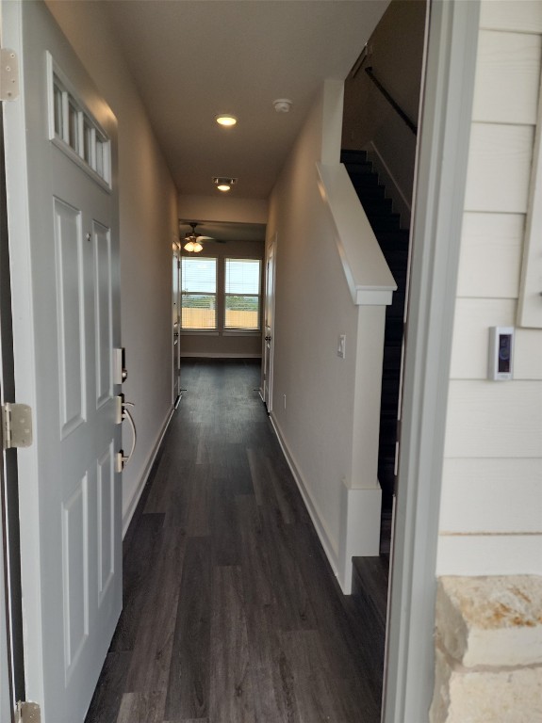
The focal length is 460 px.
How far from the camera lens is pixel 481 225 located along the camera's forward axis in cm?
99

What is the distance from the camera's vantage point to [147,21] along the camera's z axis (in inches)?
88.4

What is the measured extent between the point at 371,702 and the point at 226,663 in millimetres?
542

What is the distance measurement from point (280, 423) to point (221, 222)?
10.2ft

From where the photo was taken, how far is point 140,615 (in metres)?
2.01

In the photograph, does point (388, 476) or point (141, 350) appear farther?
point (141, 350)

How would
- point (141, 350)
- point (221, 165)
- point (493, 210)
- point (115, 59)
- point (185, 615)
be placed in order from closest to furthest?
point (493, 210), point (185, 615), point (115, 59), point (141, 350), point (221, 165)

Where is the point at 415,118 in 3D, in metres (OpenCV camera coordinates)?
(1.31, -2.21, 4.21)

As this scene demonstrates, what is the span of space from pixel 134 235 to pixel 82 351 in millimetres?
1752

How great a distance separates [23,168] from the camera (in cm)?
100

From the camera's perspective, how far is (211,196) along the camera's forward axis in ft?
20.2

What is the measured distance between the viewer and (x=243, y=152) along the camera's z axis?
14.1 feet

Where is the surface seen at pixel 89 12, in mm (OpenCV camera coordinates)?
(-751, -1441, 1917)

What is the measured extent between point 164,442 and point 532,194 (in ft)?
12.8

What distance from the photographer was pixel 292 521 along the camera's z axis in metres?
2.92

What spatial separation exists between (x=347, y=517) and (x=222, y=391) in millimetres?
5090

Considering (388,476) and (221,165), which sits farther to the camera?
(221,165)

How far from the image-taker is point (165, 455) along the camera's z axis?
4.05 m

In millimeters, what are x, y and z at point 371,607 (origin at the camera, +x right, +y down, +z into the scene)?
(417, 1019, 1920)

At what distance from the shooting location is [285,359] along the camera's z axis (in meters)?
4.39

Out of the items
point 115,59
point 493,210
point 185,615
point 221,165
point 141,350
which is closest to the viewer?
point 493,210

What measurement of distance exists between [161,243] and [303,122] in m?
1.68

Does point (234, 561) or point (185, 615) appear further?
point (234, 561)
